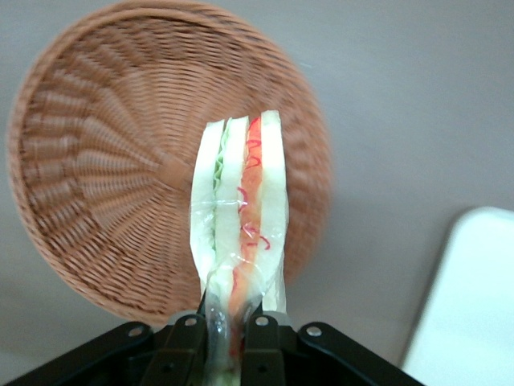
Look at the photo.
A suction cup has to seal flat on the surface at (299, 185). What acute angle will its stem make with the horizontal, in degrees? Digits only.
36
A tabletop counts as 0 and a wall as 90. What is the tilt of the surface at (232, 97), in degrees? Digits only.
3
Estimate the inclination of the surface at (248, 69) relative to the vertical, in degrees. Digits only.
24
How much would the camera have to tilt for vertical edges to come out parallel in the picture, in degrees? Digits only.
79
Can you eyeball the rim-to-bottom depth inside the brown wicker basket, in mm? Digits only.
47
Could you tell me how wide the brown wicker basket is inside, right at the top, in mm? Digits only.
269
